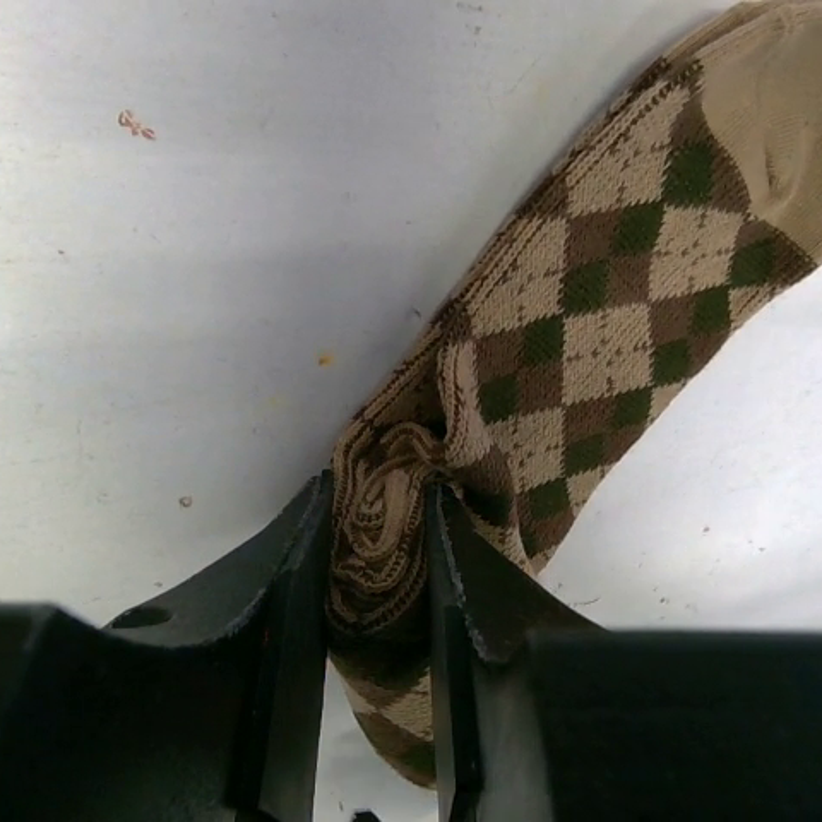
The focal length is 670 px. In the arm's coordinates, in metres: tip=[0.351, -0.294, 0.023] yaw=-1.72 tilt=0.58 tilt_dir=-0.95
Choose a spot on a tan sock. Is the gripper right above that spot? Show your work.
Tan sock: pixel (773, 132)
Spot straight below the gripper: (383, 495)
Error right in the picture ≈ 0.099 m
Error up in the picture ≈ 0.073 m
Picture right, in the arm's axes = (cos(yaw), sin(yaw)) = (cos(-1.72), sin(-1.72)) = (-0.149, -0.989)
Picture up, in the arm's axes = (-sin(yaw), cos(yaw)) = (0.989, -0.149)
Move = error right * picture right + error up * picture up = 0.099 * (-0.149, -0.989) + 0.073 * (0.989, -0.149) = (0.057, -0.109) m
New position = tip + move = (0.351, -0.294) + (0.057, -0.109) = (0.408, -0.403) m
Length of the move = sqrt(0.057^2 + (-0.109)^2) = 0.123 m
Lined up (within 0.02 m)? 0.123 >= 0.02, so no
